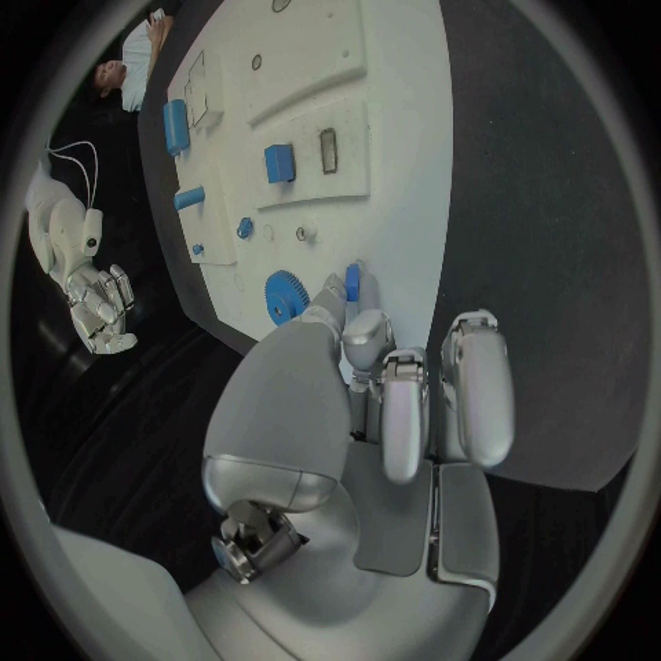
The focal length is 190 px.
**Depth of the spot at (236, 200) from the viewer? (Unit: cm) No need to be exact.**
around 17 centimetres

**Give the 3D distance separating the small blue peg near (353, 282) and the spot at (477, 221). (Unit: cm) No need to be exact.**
around 9 centimetres

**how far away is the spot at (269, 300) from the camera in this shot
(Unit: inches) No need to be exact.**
around 8 inches

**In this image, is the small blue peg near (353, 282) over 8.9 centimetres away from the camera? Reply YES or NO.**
YES

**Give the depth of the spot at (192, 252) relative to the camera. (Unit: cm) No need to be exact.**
around 25 centimetres

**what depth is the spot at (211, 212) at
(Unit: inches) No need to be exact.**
around 7 inches

